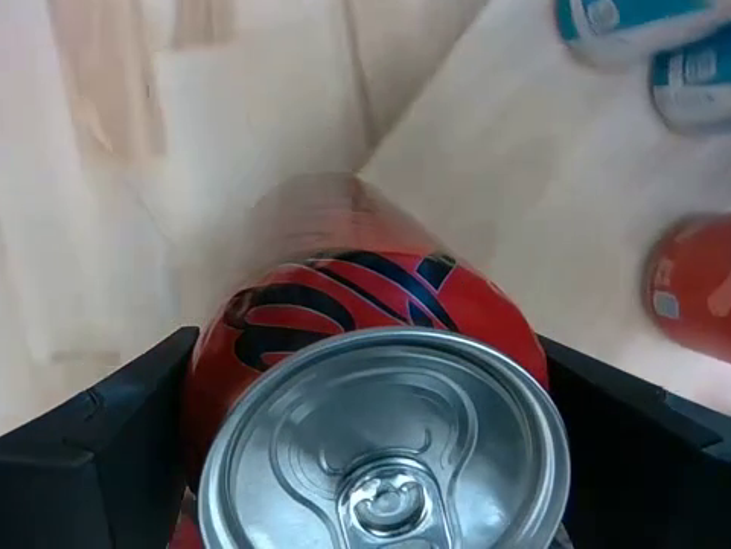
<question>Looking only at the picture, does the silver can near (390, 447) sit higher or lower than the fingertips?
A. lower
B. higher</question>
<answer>A</answer>
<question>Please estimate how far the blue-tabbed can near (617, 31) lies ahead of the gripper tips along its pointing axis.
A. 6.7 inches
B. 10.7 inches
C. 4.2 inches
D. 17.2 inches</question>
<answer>C</answer>
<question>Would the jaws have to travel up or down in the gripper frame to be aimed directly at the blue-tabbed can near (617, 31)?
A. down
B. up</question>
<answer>B</answer>
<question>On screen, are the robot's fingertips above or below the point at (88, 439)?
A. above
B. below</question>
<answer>A</answer>
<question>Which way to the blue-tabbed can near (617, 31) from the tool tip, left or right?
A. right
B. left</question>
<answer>A</answer>
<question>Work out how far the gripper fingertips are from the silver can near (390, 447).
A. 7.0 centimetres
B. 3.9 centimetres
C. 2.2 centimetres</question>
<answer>B</answer>
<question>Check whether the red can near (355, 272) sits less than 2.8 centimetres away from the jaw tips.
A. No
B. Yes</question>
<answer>A</answer>
